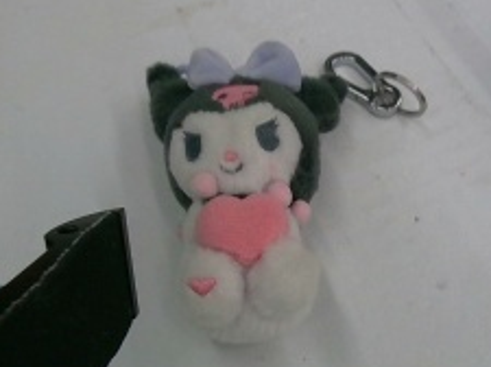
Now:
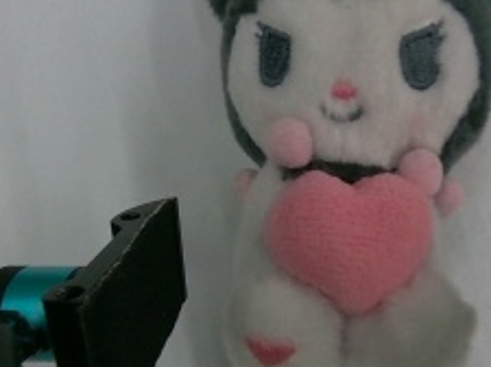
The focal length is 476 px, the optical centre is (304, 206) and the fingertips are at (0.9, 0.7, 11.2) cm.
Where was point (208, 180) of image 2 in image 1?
[159, 243]
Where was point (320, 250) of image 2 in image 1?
[224, 227]
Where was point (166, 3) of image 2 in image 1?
[127, 141]
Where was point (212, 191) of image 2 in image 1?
[162, 250]
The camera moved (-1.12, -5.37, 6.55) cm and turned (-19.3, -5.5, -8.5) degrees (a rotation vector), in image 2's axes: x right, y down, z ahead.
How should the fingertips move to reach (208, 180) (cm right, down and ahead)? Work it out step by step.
Same point in image 1: (159, 243)
Lens distortion: small
Without the rotation = (159, 243) rotated by (19.3, 5.5, 8.5) degrees = (212, 62)
Disparity in y = 62 − 180 = -118 px
Pixels from centre = 62 − 206 = -144 px
Depth = (focal length × move down − pixels from centre × move ahead) ÷ disparity = (476 × (-5.37) − (-144) × 6.55) ÷ (-118) = (-2556.12 − (-943.2)) ÷ (-118) = -1612.92 ÷ (-118) = 13.7 cm
Right of the camera = (x − centre x) × depth ÷ focal length = (208 − 304) × 13.7 ÷ 476 = -2.8 cm
Down from the camera = (y − centre y) × depth ÷ focal length = (180 − 206) × 13.7 ÷ 476 = -0.7 cm
Offset = (right, down, depth) − fingertips = (-2.8, -0.7, 13.7) − (0.9, 0.7, 11.2) = (-3.7, -1.4, 2.5) cm
Would the fingertips close on that exact spot? no
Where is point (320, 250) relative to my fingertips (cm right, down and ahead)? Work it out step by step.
Same point in image 1: (224, 227)
Lens distortion: small
Without the rotation = (224, 227) rotated by (19.3, 5.5, 8.5) degrees = (278, 54)
Disparity in y = 54 − 250 = -196 px
Pixels from centre = 54 − 206 = -152 px
Depth = (focal length × move down − pixels from centre × move ahead) ÷ disparity = (476 × (-5.37) − (-152) × 6.55) ÷ (-196) = (-2556.12 − (-995.6)) ÷ (-196) = -1560.52 ÷ (-196) = 8.0 cm
Right of the camera = (x − centre x) × depth ÷ focal length = (320 − 304) × 8.0 ÷ 476 = 0.3 cm
Down from the camera = (y − centre y) × depth ÷ focal length = (250 − 206) × 8.0 ÷ 476 = 0.7 cm
Offset = (right, down, depth) − fingertips = (0.3, 0.7, 8.0) − (0.9, 0.7, 11.2) = (-0.6, 0.0, -3.2) cm
Would the fingertips close on that exact spot? maybe
